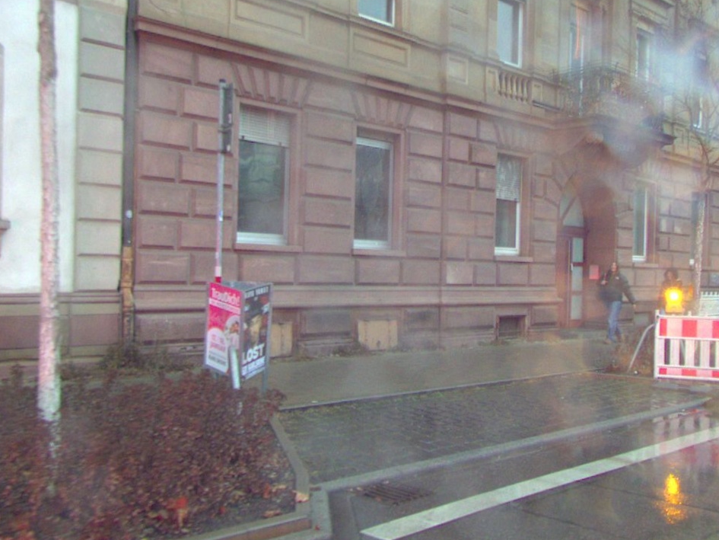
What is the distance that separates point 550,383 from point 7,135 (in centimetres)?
759

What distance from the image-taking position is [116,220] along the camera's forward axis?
30.8 ft

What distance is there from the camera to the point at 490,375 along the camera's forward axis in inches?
410

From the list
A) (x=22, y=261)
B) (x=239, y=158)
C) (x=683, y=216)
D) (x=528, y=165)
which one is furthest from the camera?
(x=683, y=216)

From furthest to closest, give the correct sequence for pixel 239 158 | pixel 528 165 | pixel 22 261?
pixel 528 165 → pixel 239 158 → pixel 22 261

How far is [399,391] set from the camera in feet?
29.6

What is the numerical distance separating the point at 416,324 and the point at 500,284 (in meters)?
2.46

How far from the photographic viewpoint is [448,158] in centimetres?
1361

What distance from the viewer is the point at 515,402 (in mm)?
9054

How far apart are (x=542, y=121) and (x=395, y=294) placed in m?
5.17

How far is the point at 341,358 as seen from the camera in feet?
37.3

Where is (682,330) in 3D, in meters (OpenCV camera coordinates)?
(4.72, 0.85, 11.35)

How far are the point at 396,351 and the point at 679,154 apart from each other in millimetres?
11014

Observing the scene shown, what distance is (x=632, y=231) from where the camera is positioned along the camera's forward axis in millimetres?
18114

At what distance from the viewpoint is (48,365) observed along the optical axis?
876cm

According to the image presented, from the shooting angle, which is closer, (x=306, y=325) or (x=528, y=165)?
(x=306, y=325)

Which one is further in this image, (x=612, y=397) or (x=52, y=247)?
(x=612, y=397)

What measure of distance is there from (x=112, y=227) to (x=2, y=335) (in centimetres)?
183

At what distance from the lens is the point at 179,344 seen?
391 inches

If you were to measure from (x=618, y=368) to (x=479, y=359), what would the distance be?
2.10 meters

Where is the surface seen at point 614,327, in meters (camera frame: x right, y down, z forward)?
(5.21, 1.13, 15.84)

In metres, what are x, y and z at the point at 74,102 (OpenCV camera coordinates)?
(-3.48, -1.97, 9.05)

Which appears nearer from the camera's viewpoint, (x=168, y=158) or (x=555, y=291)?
(x=168, y=158)
